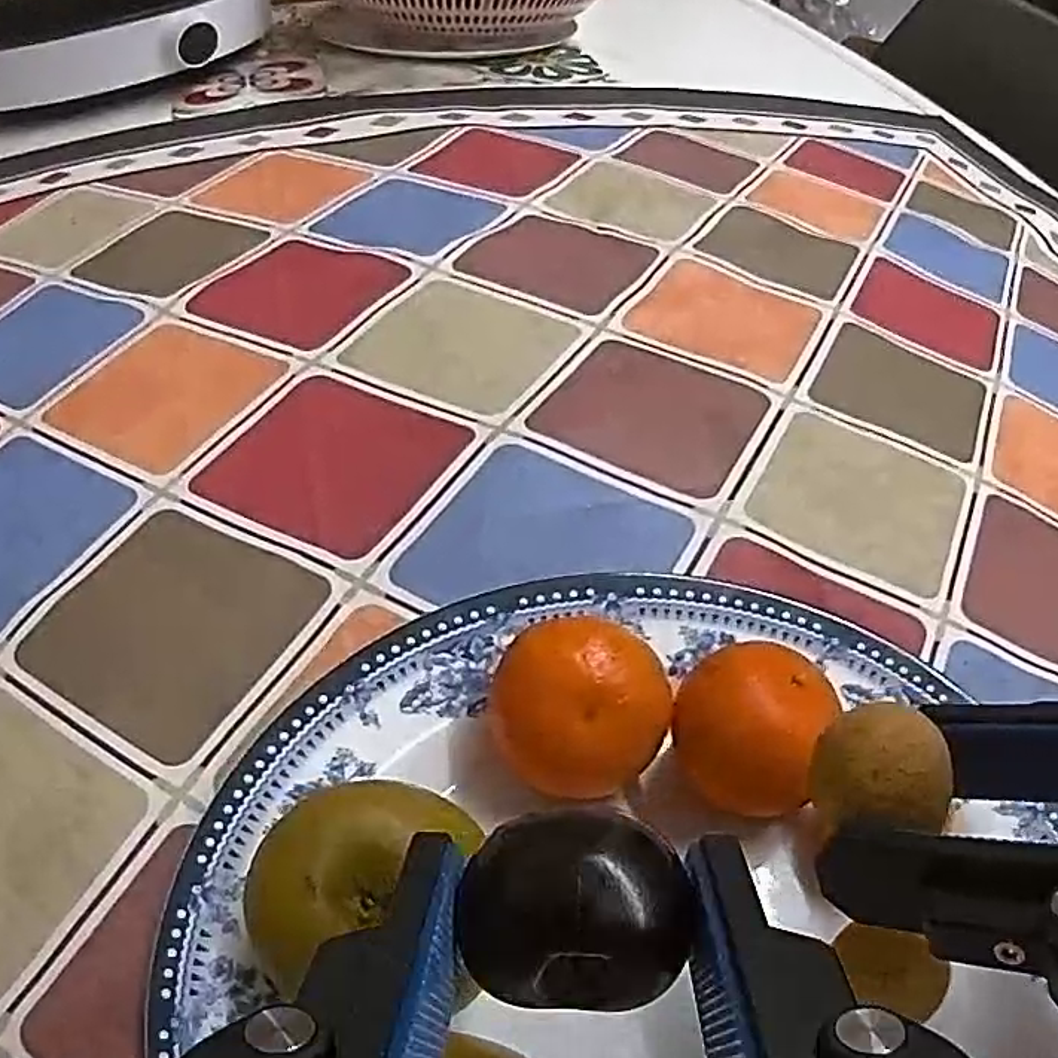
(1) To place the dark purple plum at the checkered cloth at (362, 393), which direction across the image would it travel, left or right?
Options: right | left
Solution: left
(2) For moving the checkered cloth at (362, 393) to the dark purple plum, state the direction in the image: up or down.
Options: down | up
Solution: down
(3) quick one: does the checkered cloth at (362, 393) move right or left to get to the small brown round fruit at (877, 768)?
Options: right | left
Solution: right
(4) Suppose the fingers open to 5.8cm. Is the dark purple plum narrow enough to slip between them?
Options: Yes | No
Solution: Yes
